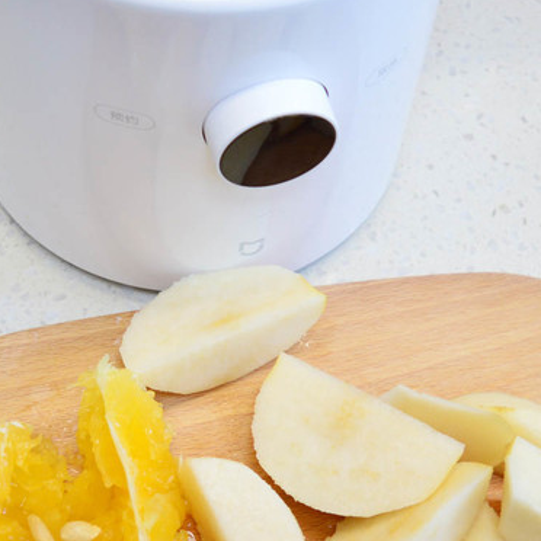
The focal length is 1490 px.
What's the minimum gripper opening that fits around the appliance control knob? About 0.038 m.
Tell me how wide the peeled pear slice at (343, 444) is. About 0.040 m.
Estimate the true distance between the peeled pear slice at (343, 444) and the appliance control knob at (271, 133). About 0.100 m.
